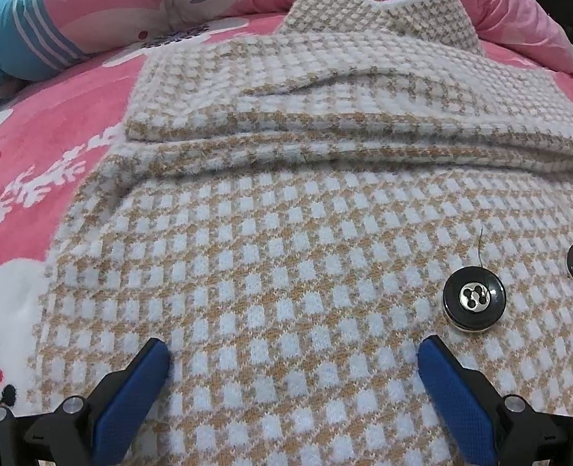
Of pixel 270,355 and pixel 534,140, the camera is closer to pixel 270,355.
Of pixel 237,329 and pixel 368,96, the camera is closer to pixel 237,329.
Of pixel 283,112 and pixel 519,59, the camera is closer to pixel 283,112.
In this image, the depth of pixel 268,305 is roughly 0.110 meters.
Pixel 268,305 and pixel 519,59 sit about 0.632 meters from each other.
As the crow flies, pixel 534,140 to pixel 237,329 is 0.210 meters.
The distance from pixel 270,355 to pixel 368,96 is 0.147 meters.
